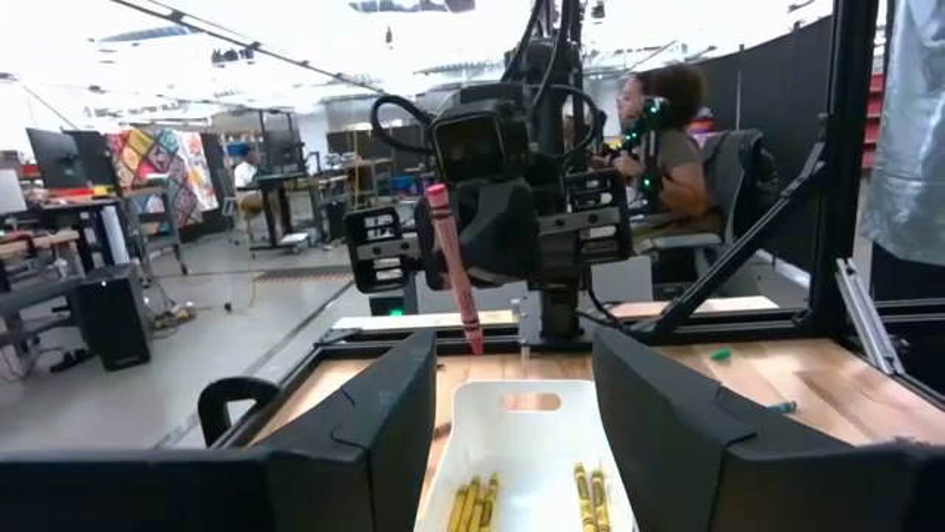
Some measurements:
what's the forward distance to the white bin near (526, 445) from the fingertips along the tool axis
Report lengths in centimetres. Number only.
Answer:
27.1
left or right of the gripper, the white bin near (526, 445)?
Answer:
right
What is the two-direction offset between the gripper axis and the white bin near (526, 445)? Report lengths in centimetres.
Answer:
right: 3.7 / down: 25.4
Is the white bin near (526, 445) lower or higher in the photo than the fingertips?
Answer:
lower
